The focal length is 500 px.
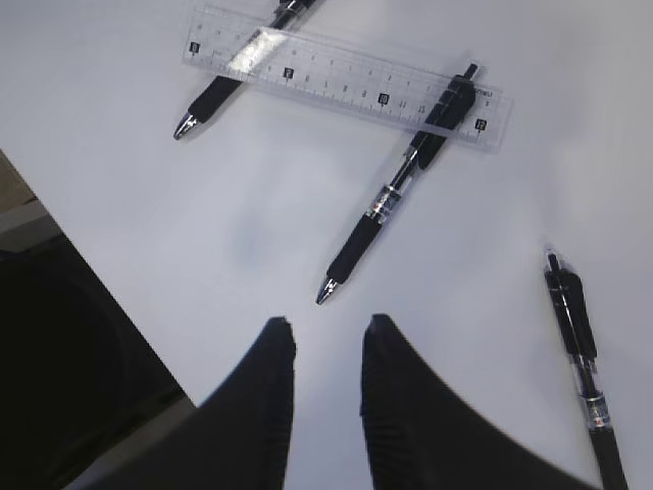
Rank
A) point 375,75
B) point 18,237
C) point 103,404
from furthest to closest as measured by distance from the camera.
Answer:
1. point 18,237
2. point 103,404
3. point 375,75

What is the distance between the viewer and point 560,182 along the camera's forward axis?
26.4 cm

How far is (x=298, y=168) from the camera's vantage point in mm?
274

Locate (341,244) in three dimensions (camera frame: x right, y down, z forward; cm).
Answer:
(0.7, 1.0, 27.4)

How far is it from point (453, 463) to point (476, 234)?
216 millimetres

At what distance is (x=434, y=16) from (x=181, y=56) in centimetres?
13.7

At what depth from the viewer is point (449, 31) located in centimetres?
26.4

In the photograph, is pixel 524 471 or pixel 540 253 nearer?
pixel 524 471

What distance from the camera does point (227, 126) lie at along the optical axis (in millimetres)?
276

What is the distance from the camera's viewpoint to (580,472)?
271 millimetres

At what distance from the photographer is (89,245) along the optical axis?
0.935ft

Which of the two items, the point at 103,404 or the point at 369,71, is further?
the point at 103,404

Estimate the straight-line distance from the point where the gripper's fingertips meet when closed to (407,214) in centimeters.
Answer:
15.9

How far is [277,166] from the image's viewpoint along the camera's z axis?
27.5 centimetres

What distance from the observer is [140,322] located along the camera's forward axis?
0.936ft

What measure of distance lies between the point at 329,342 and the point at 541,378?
0.12m

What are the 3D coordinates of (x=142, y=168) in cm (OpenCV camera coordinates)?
(-10.4, -3.2, 28.1)

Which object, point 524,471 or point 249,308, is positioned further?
point 249,308

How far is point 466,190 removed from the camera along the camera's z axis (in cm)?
26.8

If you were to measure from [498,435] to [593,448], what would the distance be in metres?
0.25

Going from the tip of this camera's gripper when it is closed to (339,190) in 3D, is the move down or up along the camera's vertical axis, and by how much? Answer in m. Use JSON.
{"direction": "up", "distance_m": 0.045}

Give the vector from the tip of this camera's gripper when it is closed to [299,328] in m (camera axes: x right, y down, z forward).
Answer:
(-0.015, 0.032, 0.158)

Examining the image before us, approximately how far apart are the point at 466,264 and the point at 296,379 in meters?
0.11

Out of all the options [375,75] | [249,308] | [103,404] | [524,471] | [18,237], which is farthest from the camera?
[18,237]

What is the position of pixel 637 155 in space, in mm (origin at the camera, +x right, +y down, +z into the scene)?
(159, -36, 260)

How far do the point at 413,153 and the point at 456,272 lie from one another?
0.07 meters

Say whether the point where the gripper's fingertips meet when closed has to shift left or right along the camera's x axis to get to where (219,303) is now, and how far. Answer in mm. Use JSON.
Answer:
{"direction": "left", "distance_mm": 60}
